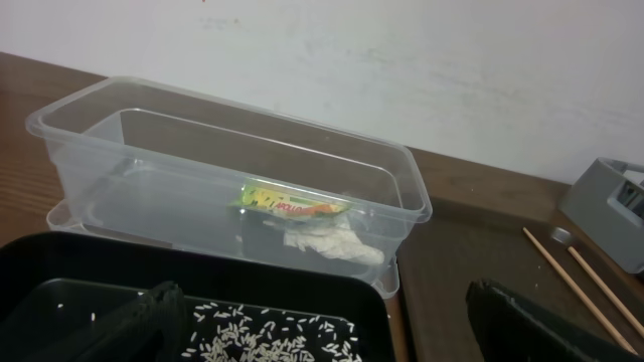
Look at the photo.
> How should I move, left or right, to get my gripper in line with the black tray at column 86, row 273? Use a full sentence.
To center on the black tray at column 86, row 273, the arm must translate left.
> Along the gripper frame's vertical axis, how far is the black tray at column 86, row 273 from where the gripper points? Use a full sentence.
The gripper's vertical error to the black tray at column 86, row 273, expressed in its own frame, is 9.7 centimetres down.
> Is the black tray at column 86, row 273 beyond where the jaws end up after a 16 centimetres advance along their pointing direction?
No.
